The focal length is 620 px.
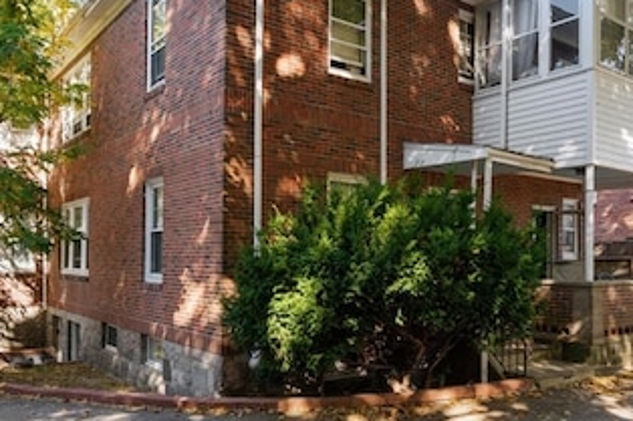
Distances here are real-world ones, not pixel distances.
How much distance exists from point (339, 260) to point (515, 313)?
219 centimetres

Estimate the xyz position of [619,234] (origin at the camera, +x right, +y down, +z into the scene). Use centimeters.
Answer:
(1070, 86, 2188)

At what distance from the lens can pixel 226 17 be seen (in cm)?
850

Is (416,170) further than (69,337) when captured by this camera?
No

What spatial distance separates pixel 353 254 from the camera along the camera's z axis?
6.93 metres

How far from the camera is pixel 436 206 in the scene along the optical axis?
283 inches

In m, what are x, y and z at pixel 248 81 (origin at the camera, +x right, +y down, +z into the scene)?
(-0.96, -1.82, 8.70)

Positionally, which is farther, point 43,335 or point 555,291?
point 43,335

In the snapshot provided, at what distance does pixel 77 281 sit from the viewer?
1427 cm

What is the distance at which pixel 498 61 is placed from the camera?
11.6 m

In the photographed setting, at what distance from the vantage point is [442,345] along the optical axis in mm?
7817

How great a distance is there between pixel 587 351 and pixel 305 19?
270 inches

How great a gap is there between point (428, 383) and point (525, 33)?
6726 millimetres

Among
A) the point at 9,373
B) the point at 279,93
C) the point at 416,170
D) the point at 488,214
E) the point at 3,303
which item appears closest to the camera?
the point at 488,214

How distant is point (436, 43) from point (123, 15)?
246 inches

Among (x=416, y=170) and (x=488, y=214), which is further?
(x=416, y=170)

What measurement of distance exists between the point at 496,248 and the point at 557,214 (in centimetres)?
745

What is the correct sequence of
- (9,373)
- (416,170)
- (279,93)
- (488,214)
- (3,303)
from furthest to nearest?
(3,303), (9,373), (416,170), (279,93), (488,214)

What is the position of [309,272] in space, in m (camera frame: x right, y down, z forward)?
(-0.08, 0.71, 6.99)

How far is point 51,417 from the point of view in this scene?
288 inches

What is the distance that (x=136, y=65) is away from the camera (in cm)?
1168

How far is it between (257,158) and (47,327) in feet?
36.0

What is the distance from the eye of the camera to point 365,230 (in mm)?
7047
